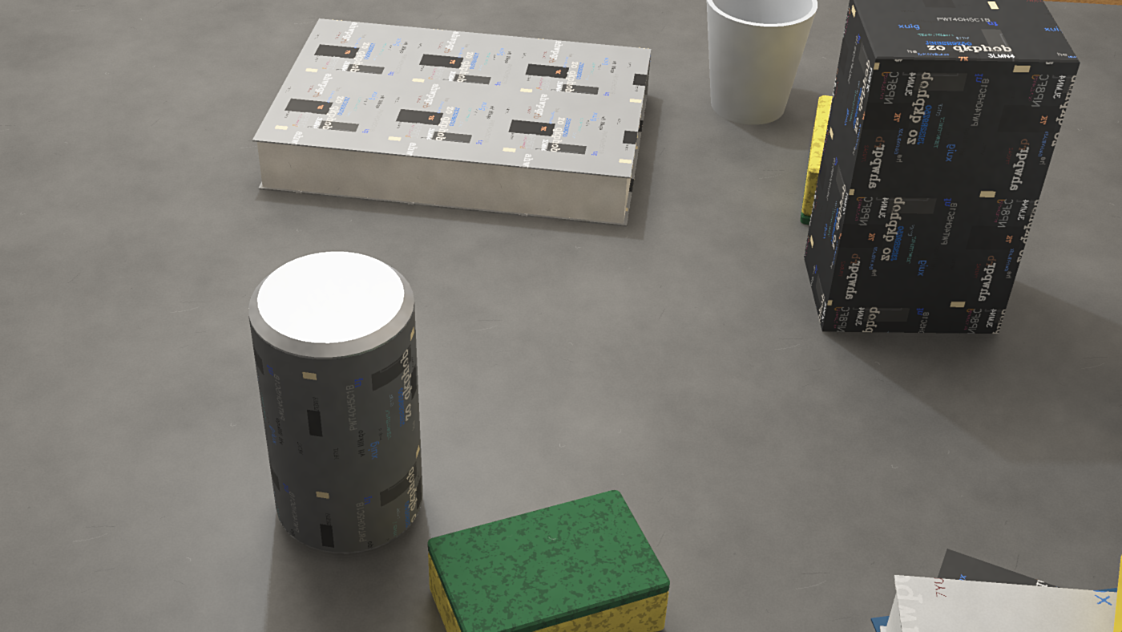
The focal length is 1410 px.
Size comparison between the book seen at 459,122 and the can, please. Which is bigger? Answer in JSON.
Answer:
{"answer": "book"}
How broad is the can? Report lengths in centimetres. Answer in JSON.
Answer:
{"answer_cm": 6.4}
Depth estimate for the can, please. Report lengths in centimetres. Answer in JSON.
Answer:
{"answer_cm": 55.9}
How far is the book seen at 459,122 from where the picture was taken? Report lengths in centimetres. Answer in JSON.
Answer:
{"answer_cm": 83.3}
Estimate the distance between the camera and the cup. Report lengths in centimetres. Answer in JSON.
Answer:
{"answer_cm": 86.7}
